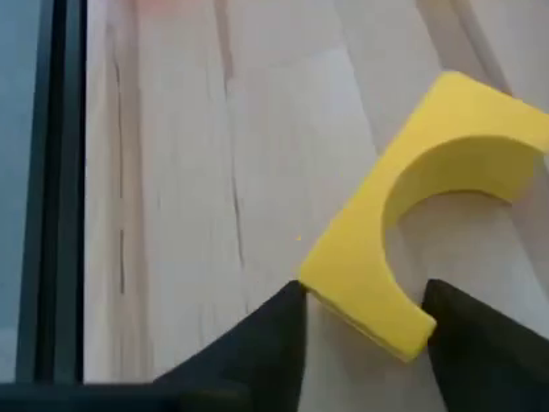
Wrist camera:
(1) Say whether the yellow arch block at column 378, row 205 is less than 2 centimeters from the pincer tips. Write 1 for yes and 0 for no.
Solution: 0
